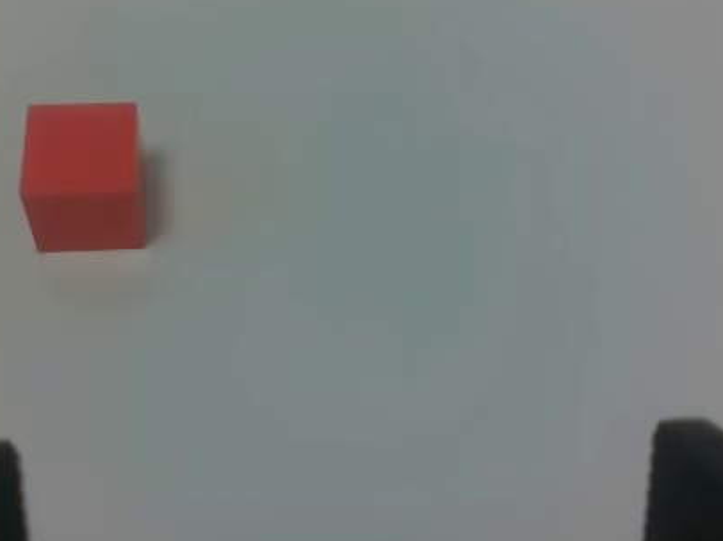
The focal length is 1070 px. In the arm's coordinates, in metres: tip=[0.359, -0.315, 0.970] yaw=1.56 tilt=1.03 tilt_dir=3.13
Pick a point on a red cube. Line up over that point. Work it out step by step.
Red cube: pixel (81, 177)
Spot straight below the gripper: below the picture
Error right in the picture ≈ -0.077 m
Error up in the picture ≈ 0.191 m
Picture right, in the arm's axes = (cos(yaw), sin(yaw)) = (cos(1.56), sin(1.56)) = (0.011, 1.000)
Picture up, in the arm's axes = (-sin(yaw), cos(yaw)) = (-1.000, 0.011)
Move = error right · picture right + error up · picture up = -0.077 · (0.011, 1.000) + 0.191 · (-1.000, 0.011) = (-0.192, -0.075) m
Goal = tip + move = (0.359, -0.315) + (-0.192, -0.075) = (0.167, -0.390) m
Length of the move = √((-0.192)² + (-0.075)²) = 0.206 m
Lined up already (within 0.02 m)? 0.206 ≥ 0.02, so no
